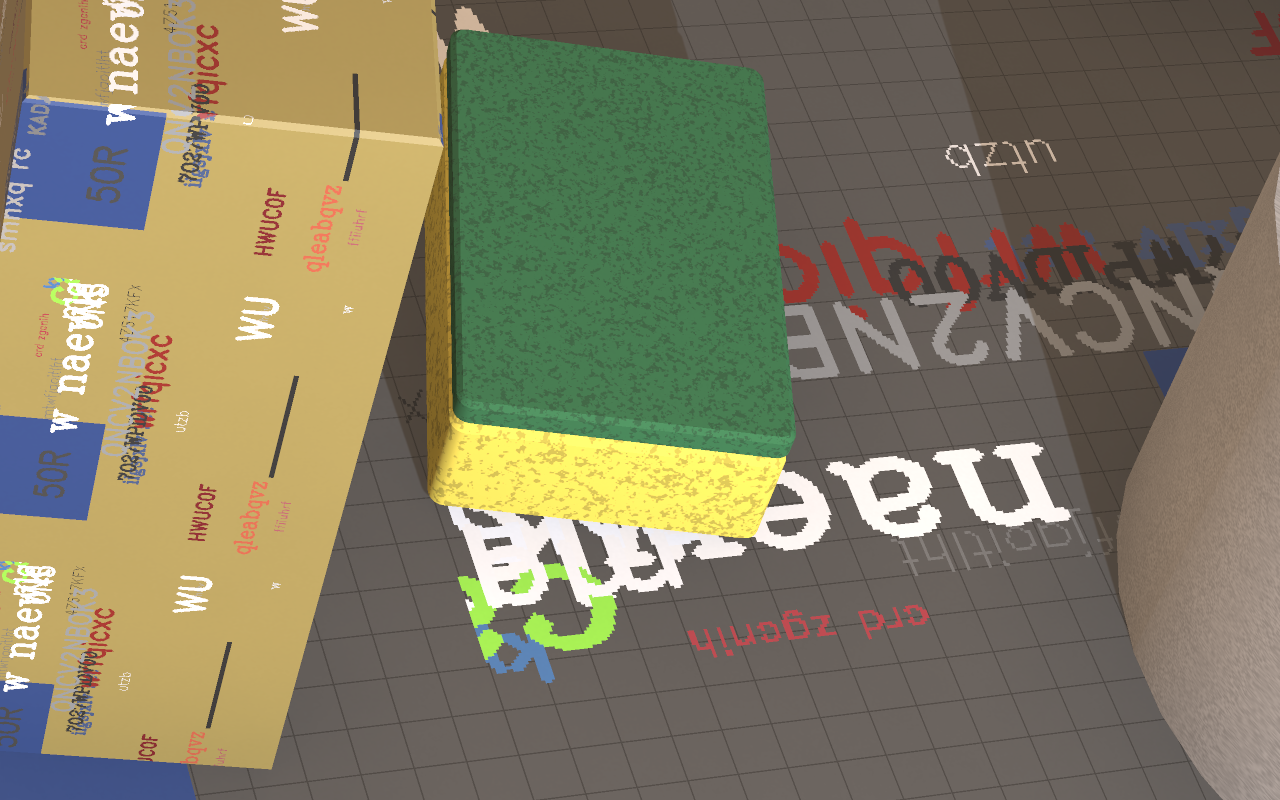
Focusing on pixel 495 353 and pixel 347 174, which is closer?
pixel 347 174

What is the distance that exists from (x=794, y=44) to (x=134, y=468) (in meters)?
0.259

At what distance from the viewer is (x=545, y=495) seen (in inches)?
27.97

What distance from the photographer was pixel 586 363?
0.703 m

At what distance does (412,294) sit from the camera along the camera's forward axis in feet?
2.449

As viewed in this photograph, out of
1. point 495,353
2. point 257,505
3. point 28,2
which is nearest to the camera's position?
point 28,2

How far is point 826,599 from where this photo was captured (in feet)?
2.365

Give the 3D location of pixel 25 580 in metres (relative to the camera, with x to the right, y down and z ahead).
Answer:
(-0.099, 0.029, 0.620)

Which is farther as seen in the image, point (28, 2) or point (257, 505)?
point (257, 505)

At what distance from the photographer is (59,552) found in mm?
615

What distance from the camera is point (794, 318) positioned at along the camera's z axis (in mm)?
766

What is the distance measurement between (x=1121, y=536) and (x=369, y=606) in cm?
15.1

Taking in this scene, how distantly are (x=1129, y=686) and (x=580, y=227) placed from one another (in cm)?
13.5

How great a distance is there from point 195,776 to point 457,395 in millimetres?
84

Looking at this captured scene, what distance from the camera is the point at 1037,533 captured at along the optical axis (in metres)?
0.744

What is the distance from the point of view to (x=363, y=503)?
2.329 ft

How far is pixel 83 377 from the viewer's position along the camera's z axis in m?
0.583

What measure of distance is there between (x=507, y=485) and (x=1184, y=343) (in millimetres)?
159

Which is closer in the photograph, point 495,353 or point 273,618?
point 273,618

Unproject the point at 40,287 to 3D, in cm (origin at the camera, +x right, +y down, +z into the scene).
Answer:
(-8.8, -1.7, 56.6)

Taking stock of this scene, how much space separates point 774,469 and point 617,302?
43mm

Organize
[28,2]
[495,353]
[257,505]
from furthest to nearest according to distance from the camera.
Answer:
1. [495,353]
2. [257,505]
3. [28,2]

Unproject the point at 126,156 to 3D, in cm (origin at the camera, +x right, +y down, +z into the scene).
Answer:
(-7.3, -3.5, 54.7)
